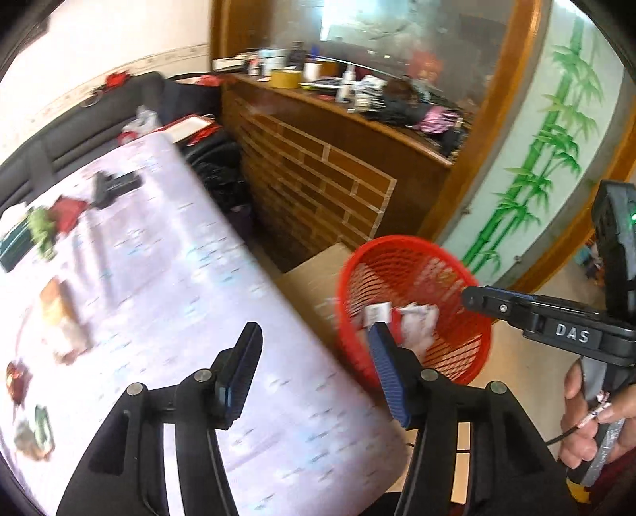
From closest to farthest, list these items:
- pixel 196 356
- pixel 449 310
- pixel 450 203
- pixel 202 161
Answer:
1. pixel 196 356
2. pixel 449 310
3. pixel 450 203
4. pixel 202 161

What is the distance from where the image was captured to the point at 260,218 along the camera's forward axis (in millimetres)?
1108

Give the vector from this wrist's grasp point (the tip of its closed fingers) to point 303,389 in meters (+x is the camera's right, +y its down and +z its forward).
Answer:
(-0.013, 0.088, 0.086)

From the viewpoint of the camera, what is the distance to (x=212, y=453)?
0.144 ft

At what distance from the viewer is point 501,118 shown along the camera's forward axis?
26.8cm

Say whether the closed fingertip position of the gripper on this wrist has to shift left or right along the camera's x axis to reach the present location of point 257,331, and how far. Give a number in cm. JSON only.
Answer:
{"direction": "left", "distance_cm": 2.8}

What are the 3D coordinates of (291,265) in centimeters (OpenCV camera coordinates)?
(-11.6, 0.7, 109.1)

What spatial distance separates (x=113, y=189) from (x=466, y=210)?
2.652 feet

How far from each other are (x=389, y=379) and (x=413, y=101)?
54.3 centimetres

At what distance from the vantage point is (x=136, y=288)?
25.2 cm

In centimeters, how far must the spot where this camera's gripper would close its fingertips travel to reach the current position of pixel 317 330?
28.8

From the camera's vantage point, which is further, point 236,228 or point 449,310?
point 236,228

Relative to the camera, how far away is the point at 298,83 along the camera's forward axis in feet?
1.86

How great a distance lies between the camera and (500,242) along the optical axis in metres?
0.49

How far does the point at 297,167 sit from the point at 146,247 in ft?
1.79

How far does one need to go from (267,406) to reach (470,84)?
2.256 feet

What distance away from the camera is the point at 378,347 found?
0.341 feet

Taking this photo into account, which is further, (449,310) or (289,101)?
(289,101)

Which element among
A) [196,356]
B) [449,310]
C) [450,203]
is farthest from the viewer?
[450,203]

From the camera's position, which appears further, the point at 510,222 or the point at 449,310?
the point at 510,222

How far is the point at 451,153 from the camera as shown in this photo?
390mm

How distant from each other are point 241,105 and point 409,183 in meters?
0.76

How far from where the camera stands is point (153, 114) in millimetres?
872

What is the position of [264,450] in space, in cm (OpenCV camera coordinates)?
(-4.9, 17.4, 17.5)

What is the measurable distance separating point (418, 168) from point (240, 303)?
17.07 inches

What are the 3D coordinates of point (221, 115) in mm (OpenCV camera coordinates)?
(-525, -819, 1089)

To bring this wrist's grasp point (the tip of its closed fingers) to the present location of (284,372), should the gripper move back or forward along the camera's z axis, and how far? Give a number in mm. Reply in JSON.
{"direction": "forward", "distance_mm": 94}
